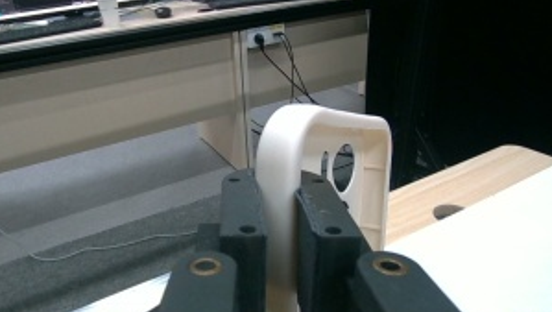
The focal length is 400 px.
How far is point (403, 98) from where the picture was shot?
1.495 meters

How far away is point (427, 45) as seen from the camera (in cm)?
140.0

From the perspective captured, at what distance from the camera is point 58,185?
1892 millimetres

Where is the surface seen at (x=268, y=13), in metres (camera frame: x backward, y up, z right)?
(-1.106, 0.383, -0.023)

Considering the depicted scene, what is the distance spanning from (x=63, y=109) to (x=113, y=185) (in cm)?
59.2

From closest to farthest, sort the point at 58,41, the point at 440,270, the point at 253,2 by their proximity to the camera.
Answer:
the point at 440,270, the point at 58,41, the point at 253,2

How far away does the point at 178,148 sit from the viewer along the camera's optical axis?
2.207 metres

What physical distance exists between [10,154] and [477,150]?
5.256 feet

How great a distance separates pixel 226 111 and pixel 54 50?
90.3 centimetres

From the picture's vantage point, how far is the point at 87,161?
2.112m

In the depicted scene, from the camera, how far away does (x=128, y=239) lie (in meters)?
1.508

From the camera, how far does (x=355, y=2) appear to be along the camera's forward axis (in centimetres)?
137.5

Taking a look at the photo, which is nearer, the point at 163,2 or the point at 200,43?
the point at 200,43

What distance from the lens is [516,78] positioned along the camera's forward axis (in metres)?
1.227

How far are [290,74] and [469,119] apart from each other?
0.740 meters

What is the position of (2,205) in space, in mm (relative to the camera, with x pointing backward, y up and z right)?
(-1727, -229, -1264)

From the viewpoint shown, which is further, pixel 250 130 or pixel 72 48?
pixel 250 130

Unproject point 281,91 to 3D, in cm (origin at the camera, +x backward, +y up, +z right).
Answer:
(-181.9, 28.6, 1.9)

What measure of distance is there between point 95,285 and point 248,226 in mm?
1421

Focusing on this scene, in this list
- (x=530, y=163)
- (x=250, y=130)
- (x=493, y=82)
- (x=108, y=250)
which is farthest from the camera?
(x=250, y=130)

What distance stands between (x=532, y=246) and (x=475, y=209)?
0.076 m

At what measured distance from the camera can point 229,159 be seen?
2005 mm
